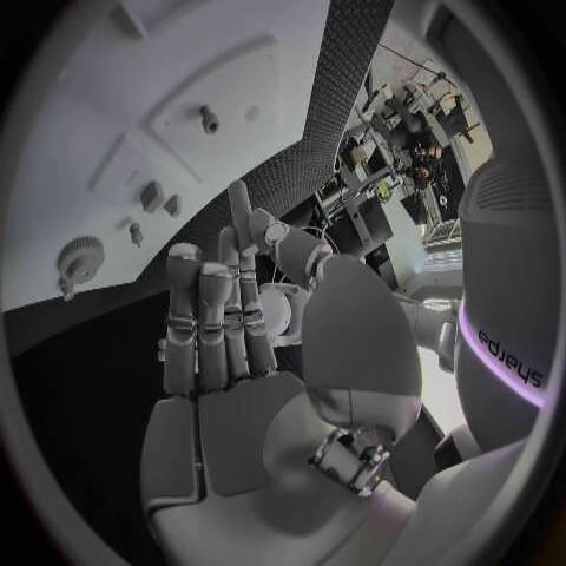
(1) the surface at column 412, row 252 further from lens than the surface at column 164, row 204
Solution: Yes.
(2) the surface at column 363, row 245 further from lens than the surface at column 172, row 234
Solution: Yes.
(3) the surface at column 245, row 109 further from lens than the surface at column 317, row 122
Solution: No.
(4) What's the camera depth reading for the surface at column 346, row 157? No need to be exact.
Solution: Roughly 39 inches.
